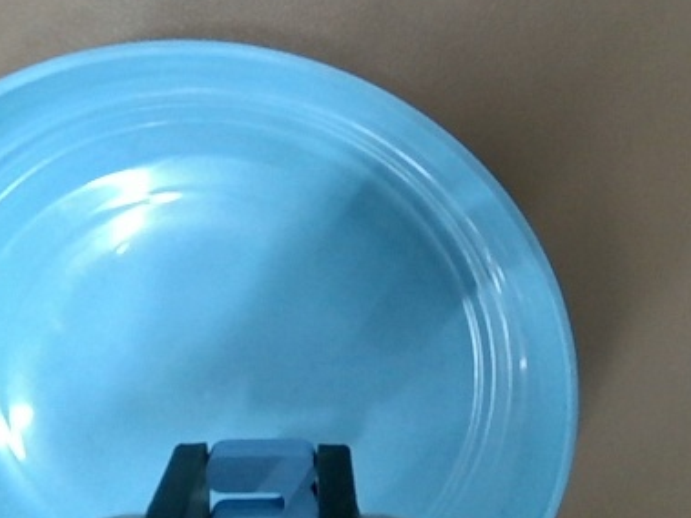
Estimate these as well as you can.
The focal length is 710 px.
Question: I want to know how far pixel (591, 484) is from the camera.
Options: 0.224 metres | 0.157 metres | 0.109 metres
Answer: 0.224 metres

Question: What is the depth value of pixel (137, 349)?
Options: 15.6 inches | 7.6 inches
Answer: 7.6 inches

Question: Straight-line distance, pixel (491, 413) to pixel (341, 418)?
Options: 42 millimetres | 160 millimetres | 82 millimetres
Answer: 42 millimetres

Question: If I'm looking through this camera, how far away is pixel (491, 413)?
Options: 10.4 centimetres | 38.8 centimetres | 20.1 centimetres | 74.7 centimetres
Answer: 20.1 centimetres

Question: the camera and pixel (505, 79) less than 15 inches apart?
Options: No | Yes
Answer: Yes

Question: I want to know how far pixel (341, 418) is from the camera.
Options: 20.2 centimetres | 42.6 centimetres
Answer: 20.2 centimetres

